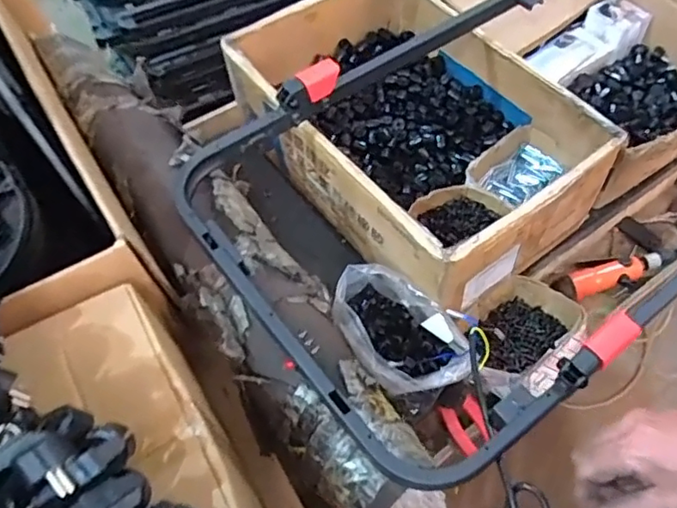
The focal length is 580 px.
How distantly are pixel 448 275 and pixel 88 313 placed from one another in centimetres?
39.3

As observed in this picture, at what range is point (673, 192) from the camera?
38.24 inches

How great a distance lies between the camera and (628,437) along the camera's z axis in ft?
1.437

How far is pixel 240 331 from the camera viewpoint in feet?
2.068

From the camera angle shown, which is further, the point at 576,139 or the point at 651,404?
the point at 651,404

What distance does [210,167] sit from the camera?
729 mm

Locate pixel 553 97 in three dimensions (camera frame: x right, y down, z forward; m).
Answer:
(0.320, -0.232, 0.843)

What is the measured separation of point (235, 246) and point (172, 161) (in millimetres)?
152

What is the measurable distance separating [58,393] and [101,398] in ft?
0.137

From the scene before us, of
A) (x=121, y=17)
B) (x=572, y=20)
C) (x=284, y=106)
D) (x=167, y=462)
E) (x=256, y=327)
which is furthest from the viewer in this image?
(x=121, y=17)

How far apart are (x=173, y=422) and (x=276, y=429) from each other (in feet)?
0.415

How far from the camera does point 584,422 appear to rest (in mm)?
1411

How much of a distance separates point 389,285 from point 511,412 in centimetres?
28.0

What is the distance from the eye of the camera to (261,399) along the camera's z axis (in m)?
0.628

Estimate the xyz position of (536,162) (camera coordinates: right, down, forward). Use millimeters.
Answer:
(319, -147, 912)

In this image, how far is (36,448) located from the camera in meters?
0.409

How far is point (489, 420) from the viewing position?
0.542m

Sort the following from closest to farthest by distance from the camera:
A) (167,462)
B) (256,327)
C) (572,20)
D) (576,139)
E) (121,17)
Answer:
(167,462) < (256,327) < (576,139) < (572,20) < (121,17)

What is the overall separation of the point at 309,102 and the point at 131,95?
28.8 centimetres

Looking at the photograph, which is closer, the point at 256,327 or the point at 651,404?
the point at 256,327

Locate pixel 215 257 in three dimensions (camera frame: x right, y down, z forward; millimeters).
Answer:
(-131, 5, 646)

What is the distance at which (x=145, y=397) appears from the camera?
532 millimetres
